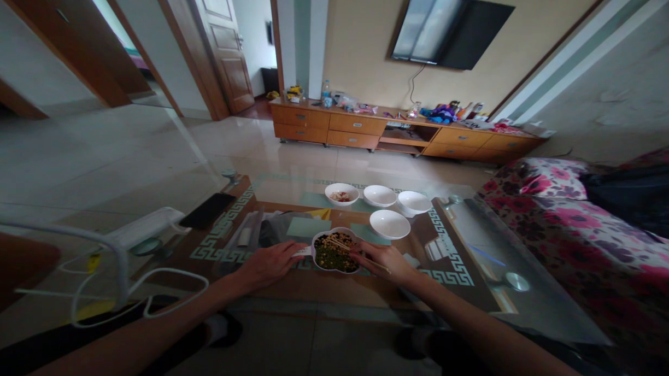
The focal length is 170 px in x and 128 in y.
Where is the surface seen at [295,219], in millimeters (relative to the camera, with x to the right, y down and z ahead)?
(-118, 128, 516)

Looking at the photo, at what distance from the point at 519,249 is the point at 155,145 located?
114.48 inches

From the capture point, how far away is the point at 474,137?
5.376 ft

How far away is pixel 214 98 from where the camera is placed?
199.4 centimetres

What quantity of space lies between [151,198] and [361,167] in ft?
5.696

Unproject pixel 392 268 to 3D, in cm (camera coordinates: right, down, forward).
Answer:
(11.4, 21.2, 33.4)

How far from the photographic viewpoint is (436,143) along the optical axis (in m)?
1.702

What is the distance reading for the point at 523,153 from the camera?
5.904 ft

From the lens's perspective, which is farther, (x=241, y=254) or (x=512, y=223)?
(x=512, y=223)

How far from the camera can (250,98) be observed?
9.189ft

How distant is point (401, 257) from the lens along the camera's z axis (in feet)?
1.193

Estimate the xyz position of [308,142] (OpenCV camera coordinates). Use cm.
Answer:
(-27.8, -64.8, 184.0)

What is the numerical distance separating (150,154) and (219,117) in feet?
3.647

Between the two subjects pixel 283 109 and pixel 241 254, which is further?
pixel 283 109

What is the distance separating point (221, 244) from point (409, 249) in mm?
854

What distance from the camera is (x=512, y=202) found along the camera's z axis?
0.999m

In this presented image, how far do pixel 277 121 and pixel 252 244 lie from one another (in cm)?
142.2

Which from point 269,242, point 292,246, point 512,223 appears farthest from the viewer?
point 512,223

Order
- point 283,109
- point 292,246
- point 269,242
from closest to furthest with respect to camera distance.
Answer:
point 292,246 → point 269,242 → point 283,109

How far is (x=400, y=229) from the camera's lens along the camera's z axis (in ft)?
1.611

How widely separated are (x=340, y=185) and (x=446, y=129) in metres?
1.620

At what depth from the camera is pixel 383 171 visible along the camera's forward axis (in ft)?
6.235
